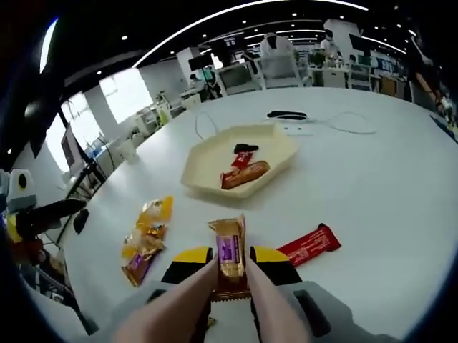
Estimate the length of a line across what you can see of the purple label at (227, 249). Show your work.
Real size ≈ 1.6 cm
Edge pixels: (218, 250), (238, 249)
Size in pixels = sqrt((238 - 218)^2 + (250 - 249)^2) = 20 px
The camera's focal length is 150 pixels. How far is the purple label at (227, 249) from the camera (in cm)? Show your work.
Depth = focal length * real size / size in pixels = 150 * 1.6 / 20 = 12.0 cm
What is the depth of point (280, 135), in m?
0.272
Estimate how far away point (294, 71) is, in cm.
120.1
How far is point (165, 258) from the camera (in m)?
0.172
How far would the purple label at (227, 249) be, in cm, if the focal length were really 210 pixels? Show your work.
Depth = focal length * real size / size in pixels = 210 * 1.6 / 20 = 16.8 cm
